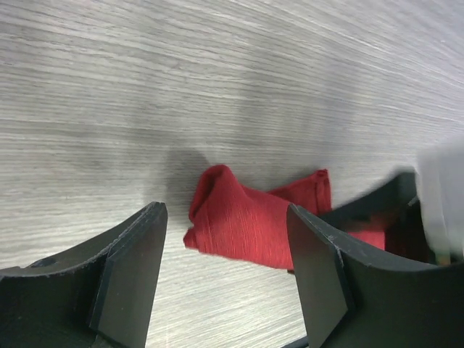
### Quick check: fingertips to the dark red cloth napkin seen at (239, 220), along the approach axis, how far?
1.0 cm.

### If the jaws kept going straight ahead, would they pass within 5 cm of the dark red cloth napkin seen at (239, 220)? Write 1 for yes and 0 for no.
1

